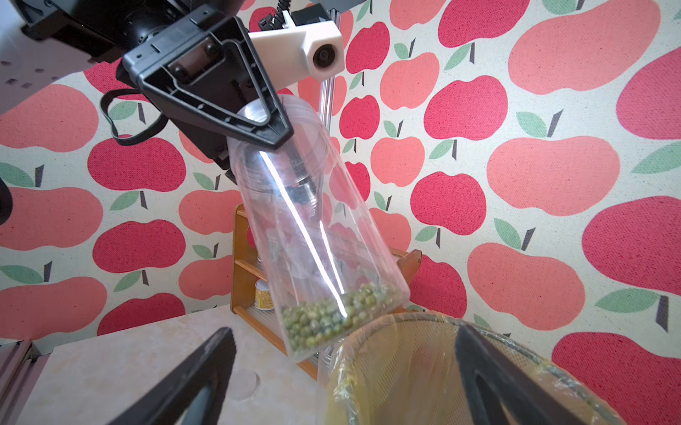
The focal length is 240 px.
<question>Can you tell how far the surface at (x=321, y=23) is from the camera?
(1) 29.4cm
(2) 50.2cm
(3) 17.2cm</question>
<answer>(3) 17.2cm</answer>
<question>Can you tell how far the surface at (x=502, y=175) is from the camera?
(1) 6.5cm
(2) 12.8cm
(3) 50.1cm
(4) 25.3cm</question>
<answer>(3) 50.1cm</answer>
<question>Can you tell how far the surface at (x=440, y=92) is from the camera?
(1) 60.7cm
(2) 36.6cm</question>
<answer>(1) 60.7cm</answer>
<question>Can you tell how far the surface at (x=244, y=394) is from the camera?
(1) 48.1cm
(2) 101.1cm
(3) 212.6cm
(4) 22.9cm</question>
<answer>(1) 48.1cm</answer>
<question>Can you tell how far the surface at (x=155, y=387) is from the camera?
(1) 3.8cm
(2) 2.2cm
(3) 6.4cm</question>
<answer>(3) 6.4cm</answer>
